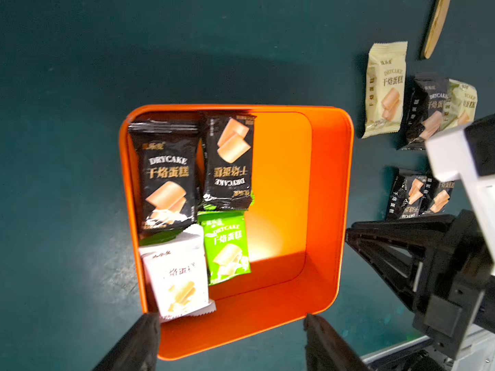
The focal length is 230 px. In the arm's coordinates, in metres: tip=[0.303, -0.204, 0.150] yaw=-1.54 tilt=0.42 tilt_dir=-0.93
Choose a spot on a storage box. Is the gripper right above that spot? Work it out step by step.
Storage box: at (296, 214)
Going straight down, the gripper lands at: (190, 237)
Error right in the picture: about 0.123 m
Error up in the picture: about -0.004 m
Picture right, in the arm's axes = (cos(yaw), sin(yaw)) = (cos(-1.54), sin(-1.54)) = (0.031, -1.000)
Picture up, in the arm's axes = (-sin(yaw), cos(yaw)) = (1.000, 0.031)
Move = error right * picture right + error up * picture up = 0.123 * (0.031, -1.000) + (-0.004) * (1.000, 0.031) = (0.000, -0.123) m
Target = tip + move = (0.303, -0.204) + (0.000, -0.123) = (0.303, -0.327) m
Length of the move = sqrt(0.000^2 + (-0.123)^2) = 0.123 m
Lined up (within 0.02 m)? 0.123 >= 0.02, so no
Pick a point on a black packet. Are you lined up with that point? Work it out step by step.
Black packet: at (165, 141)
Going straight down, the gripper lands at: (190, 237)
Error right in the picture: about -0.015 m
Error up in the picture: about 0.071 m
Picture right, in the arm's axes = (cos(yaw), sin(yaw)) = (cos(-1.54), sin(-1.54)) = (0.031, -1.000)
Picture up, in the arm's axes = (-sin(yaw), cos(yaw)) = (1.000, 0.031)
Move = error right * picture right + error up * picture up = -0.015 * (0.031, -1.000) + 0.071 * (1.000, 0.031) = (0.071, 0.017) m
Target = tip + move = (0.303, -0.204) + (0.071, 0.017) = (0.374, -0.187) m
Length of the move = sqrt(0.071^2 + 0.017^2) = 0.073 m
Lined up (within 0.02 m)? 0.073 >= 0.02, so no
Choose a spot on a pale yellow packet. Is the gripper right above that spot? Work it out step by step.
Pale yellow packet: at (387, 66)
Going straight down, the gripper lands at: (190, 237)
Error right in the picture: about 0.213 m
Error up in the picture: about 0.142 m
Picture right, in the arm's axes = (cos(yaw), sin(yaw)) = (cos(-1.54), sin(-1.54)) = (0.031, -1.000)
Picture up, in the arm's axes = (-sin(yaw), cos(yaw)) = (1.000, 0.031)
Move = error right * picture right + error up * picture up = 0.213 * (0.031, -1.000) + 0.142 * (1.000, 0.031) = (0.149, -0.209) m
Target = tip + move = (0.303, -0.204) + (0.149, -0.209) = (0.452, -0.413) m
Length of the move = sqrt(0.149^2 + (-0.209)^2) = 0.257 m
Lined up (within 0.02 m)? 0.257 >= 0.02, so no
